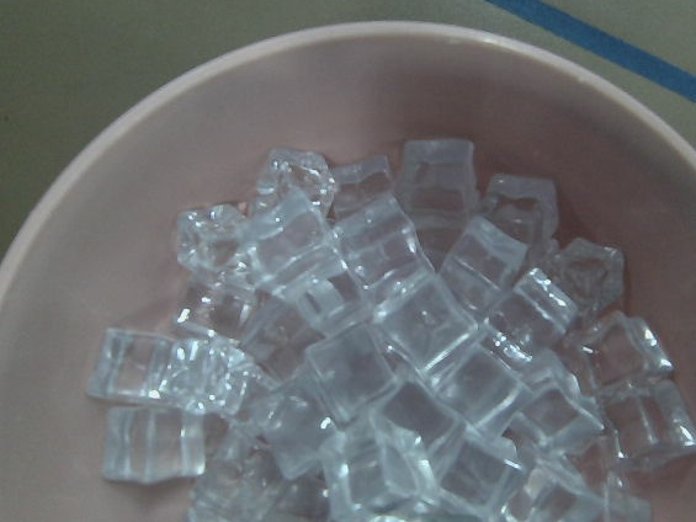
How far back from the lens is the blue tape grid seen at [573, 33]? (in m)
0.237 m
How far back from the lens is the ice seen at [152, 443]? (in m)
0.175 m
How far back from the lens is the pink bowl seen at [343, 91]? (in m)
0.156 m
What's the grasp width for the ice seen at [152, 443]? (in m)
0.029 m
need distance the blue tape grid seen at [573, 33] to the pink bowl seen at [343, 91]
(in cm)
12.9 cm
